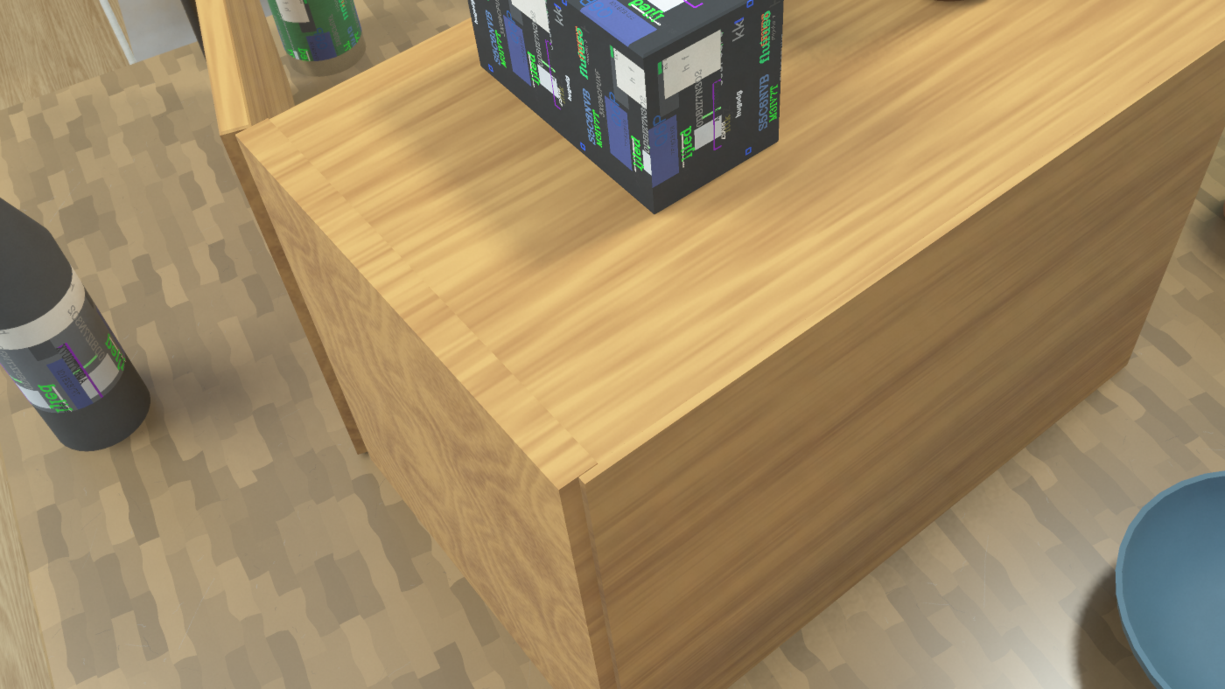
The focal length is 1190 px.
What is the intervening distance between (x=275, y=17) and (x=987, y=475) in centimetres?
62.5

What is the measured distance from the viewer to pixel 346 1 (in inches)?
36.18

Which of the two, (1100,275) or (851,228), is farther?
(1100,275)

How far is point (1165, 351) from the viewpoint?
0.709 meters

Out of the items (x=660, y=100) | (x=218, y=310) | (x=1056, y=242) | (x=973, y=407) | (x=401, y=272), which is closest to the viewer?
(x=660, y=100)

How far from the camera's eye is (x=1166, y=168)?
55.0 cm

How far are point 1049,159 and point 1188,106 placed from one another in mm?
104

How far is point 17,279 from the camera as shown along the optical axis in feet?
2.036

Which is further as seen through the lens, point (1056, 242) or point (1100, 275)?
point (1100, 275)

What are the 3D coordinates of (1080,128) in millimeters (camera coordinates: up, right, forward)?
(86, 186, 474)

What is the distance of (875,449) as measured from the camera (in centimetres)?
53.0

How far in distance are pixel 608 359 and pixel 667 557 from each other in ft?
0.296

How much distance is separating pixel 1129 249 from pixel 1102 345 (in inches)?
3.31

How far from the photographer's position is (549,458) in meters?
0.393

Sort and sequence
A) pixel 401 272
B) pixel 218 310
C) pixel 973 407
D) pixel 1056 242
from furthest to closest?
pixel 218 310 → pixel 973 407 → pixel 1056 242 → pixel 401 272

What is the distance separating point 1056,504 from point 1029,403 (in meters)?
0.063

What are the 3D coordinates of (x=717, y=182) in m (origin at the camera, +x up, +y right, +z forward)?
(0.064, 0.042, 0.471)

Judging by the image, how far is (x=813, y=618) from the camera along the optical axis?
2.028ft

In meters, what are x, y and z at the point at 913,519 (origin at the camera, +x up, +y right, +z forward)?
(-0.092, 0.158, 0.625)

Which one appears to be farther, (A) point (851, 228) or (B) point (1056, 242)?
(B) point (1056, 242)

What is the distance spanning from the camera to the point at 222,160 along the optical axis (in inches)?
35.04

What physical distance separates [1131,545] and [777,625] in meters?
0.181

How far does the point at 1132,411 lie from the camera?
0.684m
